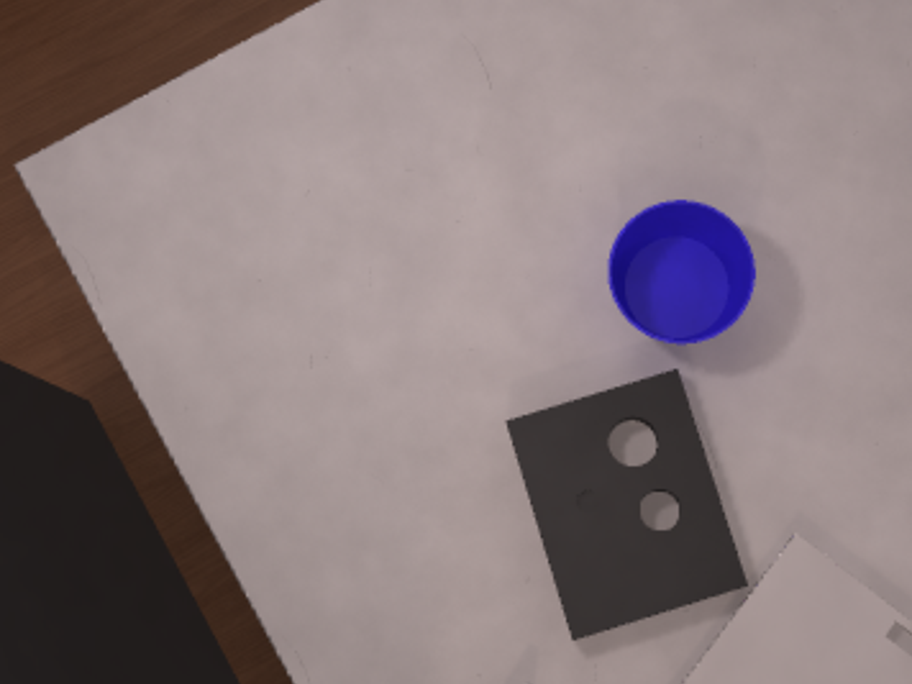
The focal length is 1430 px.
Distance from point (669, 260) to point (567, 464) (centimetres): 20.0
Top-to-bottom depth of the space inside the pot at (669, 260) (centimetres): 5.5
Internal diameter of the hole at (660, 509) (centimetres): 3.4
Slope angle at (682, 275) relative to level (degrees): 0
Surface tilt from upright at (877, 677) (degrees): 90
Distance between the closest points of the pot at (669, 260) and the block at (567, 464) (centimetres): 2.1
